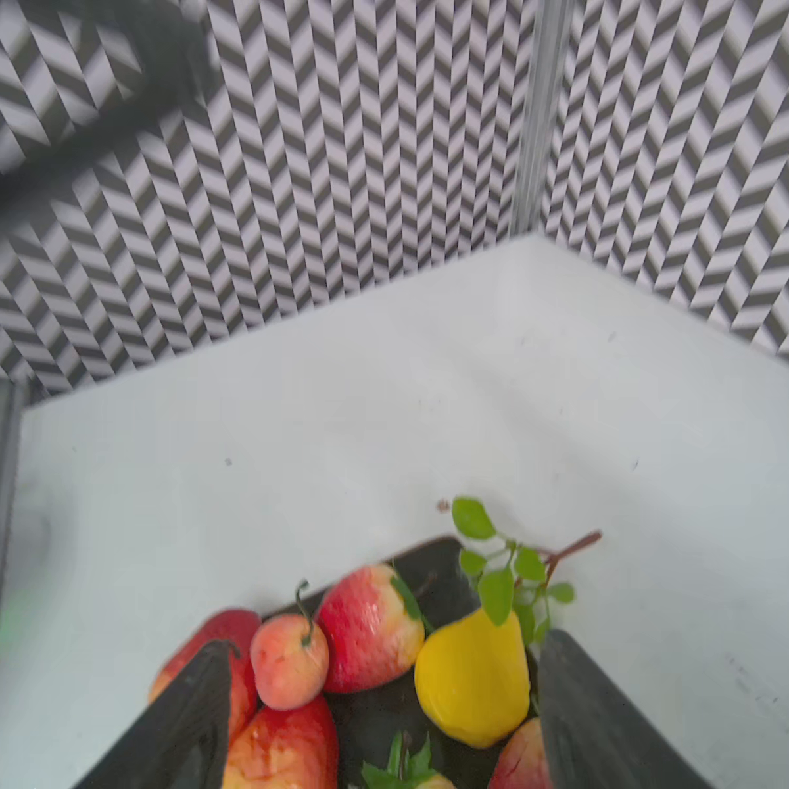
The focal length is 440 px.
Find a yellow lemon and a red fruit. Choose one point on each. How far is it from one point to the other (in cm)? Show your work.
Yellow lemon: at (471, 661), depth ≈ 21.8 cm
Red fruit: at (234, 626), depth ≈ 25.7 cm
Difference across the image ≈ 12.6 cm
Depth difference = 25.7 - 21.8 = 3.9 cm
Total distance = √(difference across the image² + depth difference²) = √(12.6² + 3.9²) = 13.2 cm
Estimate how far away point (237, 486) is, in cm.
37.2
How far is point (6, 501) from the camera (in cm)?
38.4
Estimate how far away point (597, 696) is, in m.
0.070
